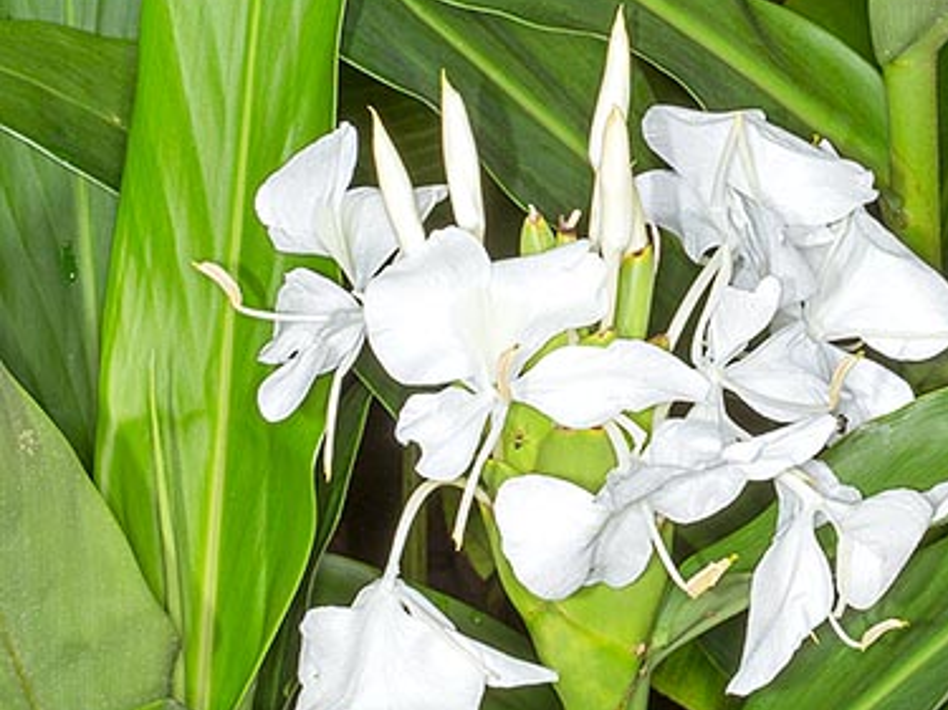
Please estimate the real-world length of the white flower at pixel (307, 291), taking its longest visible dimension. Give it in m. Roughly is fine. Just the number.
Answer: 0.08
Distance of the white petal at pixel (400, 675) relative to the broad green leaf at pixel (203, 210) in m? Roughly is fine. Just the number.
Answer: 0.20
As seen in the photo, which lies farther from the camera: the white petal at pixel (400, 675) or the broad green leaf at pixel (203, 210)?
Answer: broad green leaf
